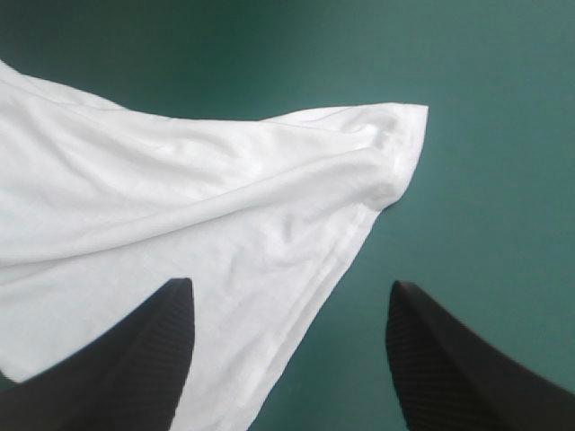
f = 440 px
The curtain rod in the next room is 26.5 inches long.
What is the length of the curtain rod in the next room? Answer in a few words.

26.5 inches

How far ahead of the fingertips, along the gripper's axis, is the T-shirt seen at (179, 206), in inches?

Approximately 9.2 inches.

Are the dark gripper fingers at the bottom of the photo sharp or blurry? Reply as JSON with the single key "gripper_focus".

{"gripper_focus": "blurry"}

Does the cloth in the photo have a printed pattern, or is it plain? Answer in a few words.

Plain, with no print

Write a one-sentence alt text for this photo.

A white cloth lies partly folded on a dark green surface, with two dark gripper fingers at the bottom of the view.

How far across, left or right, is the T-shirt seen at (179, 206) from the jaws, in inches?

Left by 3.5 inches.

